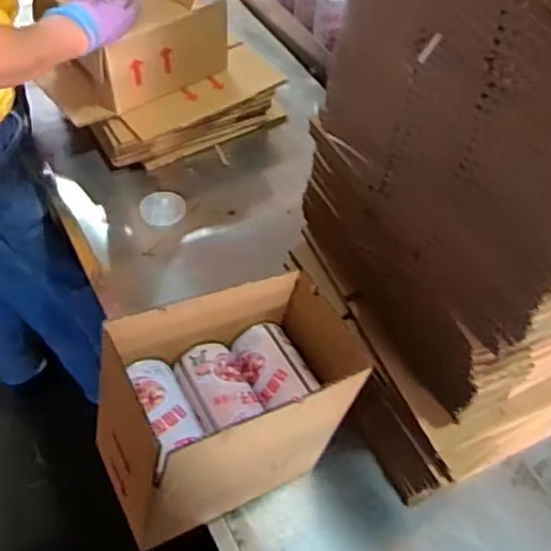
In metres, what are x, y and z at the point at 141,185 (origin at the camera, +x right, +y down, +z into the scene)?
(-0.201, -0.135, 0.946)

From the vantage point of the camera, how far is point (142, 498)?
1.683 ft

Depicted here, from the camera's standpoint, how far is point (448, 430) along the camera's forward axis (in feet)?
1.970

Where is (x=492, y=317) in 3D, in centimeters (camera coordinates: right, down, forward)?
(17.6, 3.4, 50.6)

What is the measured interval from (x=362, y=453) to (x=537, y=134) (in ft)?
1.359

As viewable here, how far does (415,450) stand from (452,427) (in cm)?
4.8

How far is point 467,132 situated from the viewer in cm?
46.5

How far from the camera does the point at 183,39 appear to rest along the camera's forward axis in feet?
2.993

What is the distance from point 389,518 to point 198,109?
2.068ft

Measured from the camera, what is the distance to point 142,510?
0.520 m

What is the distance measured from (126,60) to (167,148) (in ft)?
0.462

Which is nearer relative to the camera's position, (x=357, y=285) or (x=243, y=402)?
(x=243, y=402)

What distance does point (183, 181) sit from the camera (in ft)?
3.181

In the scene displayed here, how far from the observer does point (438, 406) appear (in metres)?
0.612

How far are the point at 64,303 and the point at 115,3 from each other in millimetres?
471

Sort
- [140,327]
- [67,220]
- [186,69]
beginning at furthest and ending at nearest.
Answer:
[186,69] > [67,220] > [140,327]

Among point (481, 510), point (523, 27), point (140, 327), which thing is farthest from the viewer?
point (481, 510)

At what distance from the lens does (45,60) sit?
27.66 inches

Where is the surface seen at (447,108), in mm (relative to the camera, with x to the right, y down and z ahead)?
(131, -126, 477)

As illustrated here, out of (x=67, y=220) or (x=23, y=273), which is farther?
(x=23, y=273)

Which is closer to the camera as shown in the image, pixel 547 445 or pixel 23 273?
pixel 547 445

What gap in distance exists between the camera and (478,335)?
1.719ft

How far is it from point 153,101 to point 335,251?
1.290 feet
